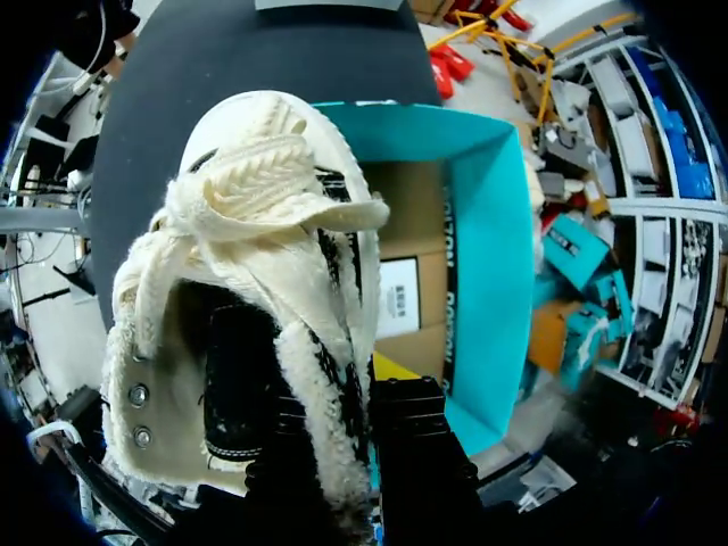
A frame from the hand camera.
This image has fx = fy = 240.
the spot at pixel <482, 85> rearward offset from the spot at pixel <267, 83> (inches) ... 32.3
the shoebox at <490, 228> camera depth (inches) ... 9.9
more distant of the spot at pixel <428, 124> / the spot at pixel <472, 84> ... spot at pixel <472, 84>
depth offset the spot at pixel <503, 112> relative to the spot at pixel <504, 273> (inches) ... 35.1
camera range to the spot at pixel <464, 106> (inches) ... 42.4
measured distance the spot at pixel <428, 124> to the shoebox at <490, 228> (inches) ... 5.4
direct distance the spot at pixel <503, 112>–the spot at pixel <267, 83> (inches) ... 61.5
